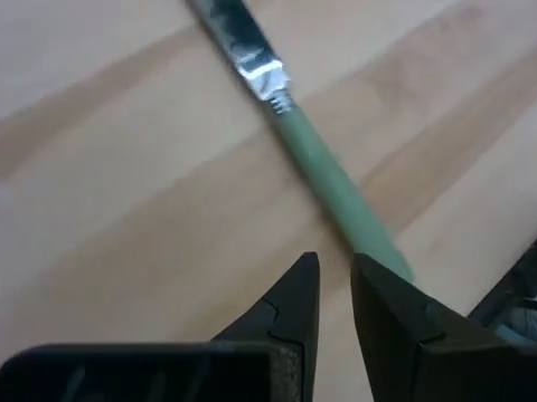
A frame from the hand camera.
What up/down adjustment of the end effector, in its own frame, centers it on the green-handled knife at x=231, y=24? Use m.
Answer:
up 0.074
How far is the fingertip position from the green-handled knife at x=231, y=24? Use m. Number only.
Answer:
0.104
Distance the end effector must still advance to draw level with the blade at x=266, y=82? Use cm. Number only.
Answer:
5.9
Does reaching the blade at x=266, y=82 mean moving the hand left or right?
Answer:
left
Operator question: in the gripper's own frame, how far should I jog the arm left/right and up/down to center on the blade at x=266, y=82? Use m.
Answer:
left 0.025; up 0.052
